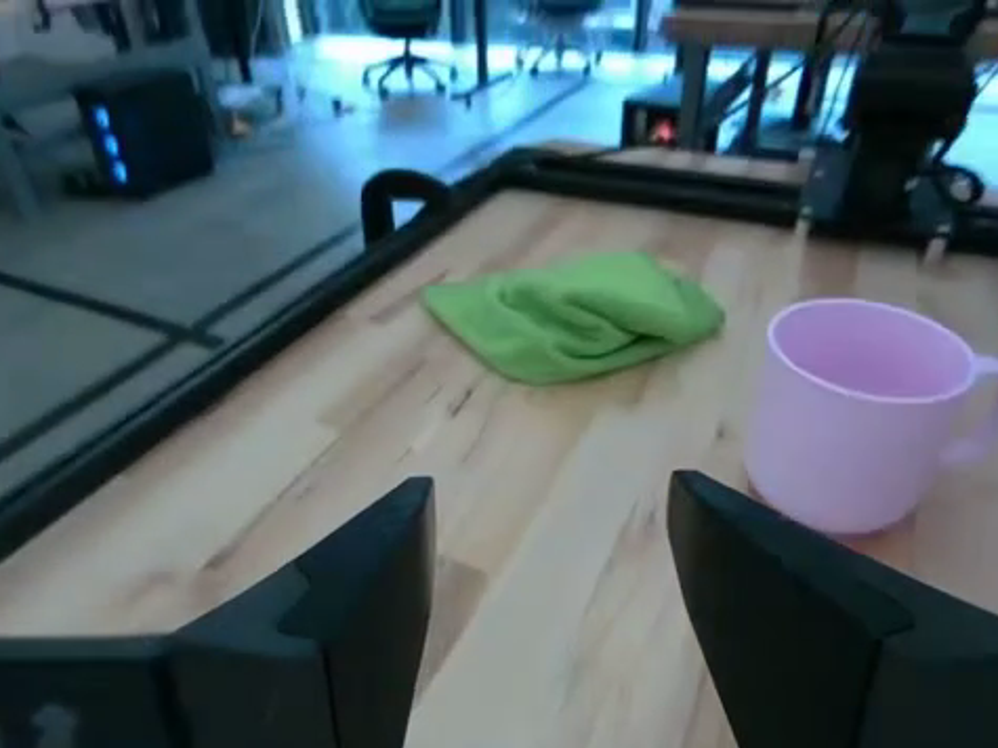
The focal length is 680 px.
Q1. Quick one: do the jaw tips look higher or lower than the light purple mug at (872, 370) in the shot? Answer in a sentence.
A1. The jaw tips are lower in the shot.

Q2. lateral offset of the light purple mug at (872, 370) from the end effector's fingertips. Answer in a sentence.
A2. Lining my fingers up with the light purple mug at (872, 370) takes a sideways move of 18.6 cm to the right.

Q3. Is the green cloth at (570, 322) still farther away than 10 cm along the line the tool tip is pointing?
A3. yes

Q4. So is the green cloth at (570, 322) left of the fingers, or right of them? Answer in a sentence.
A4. To line up with the green cloth at (570, 322), the gripper must shift right.

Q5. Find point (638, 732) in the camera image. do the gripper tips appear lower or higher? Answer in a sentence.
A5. In the camera image, the gripper tips appear higher than point (638, 732).

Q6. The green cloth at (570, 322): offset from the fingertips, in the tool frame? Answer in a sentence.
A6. Go 4.2 cm to the right, 5.6 cm down and 32.7 cm forward.

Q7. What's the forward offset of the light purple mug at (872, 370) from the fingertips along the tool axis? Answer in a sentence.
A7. The forward distance from the fingertips along the approach axis to the light purple mug at (872, 370) is 23.0 cm.

